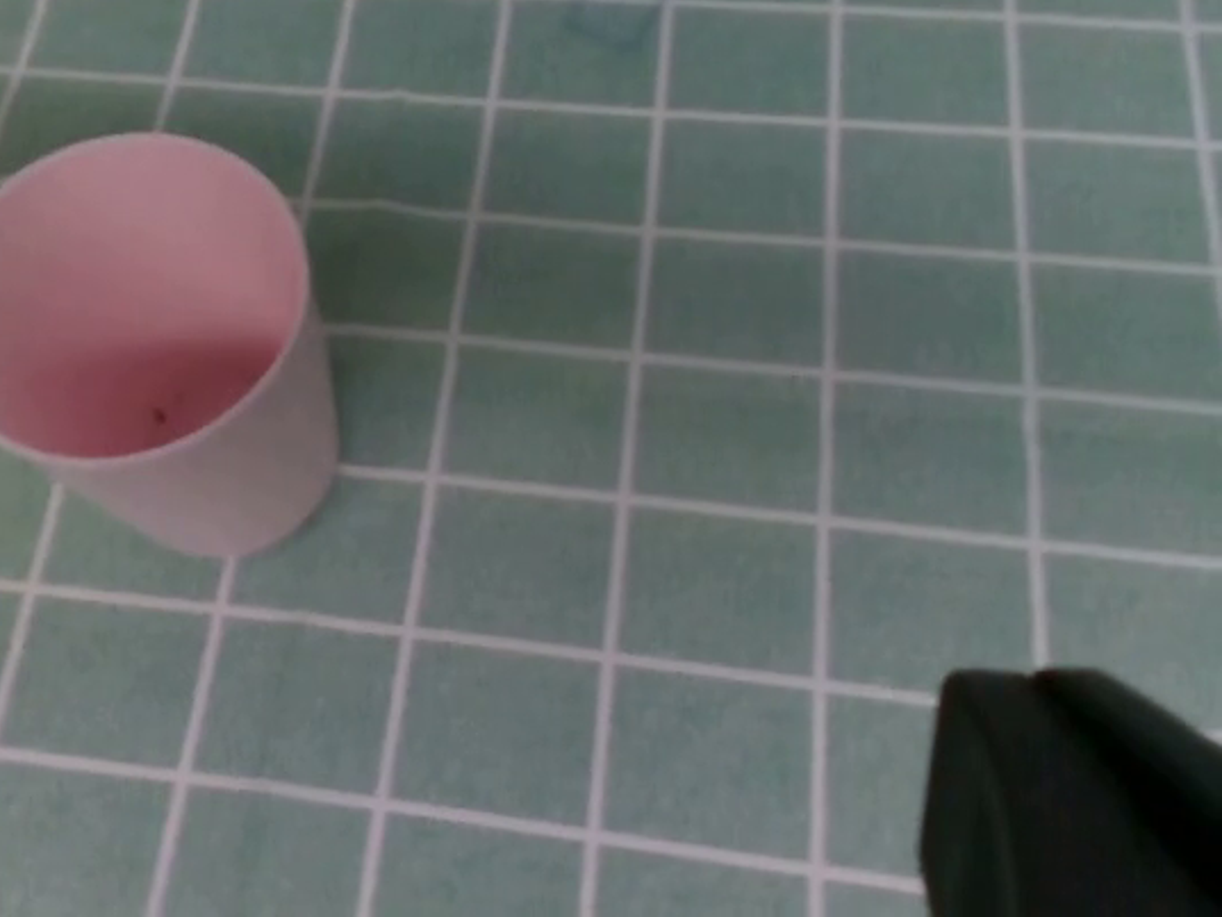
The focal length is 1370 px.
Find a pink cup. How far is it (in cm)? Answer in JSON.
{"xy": [126, 326], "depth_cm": 34.8}
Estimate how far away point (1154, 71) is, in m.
0.410
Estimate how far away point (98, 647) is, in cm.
35.0
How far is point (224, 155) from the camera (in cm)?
30.6
